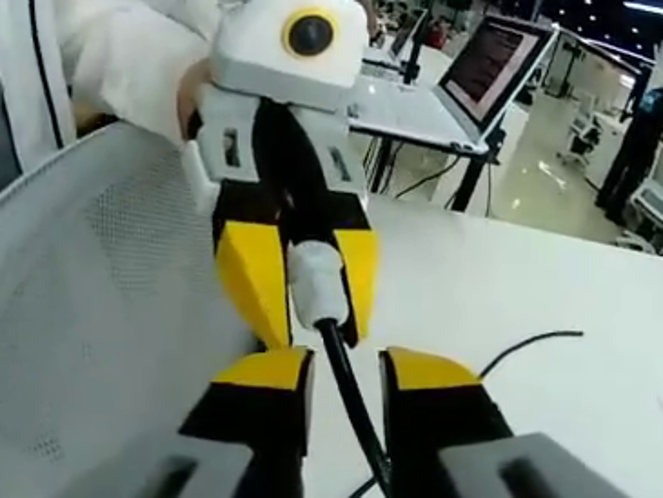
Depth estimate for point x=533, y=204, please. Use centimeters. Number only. 293.4
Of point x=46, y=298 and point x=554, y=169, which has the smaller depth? point x=46, y=298
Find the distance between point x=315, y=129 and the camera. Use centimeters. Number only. 18.9
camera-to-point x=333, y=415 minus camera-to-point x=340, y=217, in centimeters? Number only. 18.6
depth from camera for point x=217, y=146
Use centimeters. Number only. 15.5
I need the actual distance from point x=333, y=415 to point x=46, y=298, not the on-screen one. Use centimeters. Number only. 26.7
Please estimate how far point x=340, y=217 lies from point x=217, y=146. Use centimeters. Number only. 6.1
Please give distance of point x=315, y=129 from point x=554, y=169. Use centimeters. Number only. 459.6
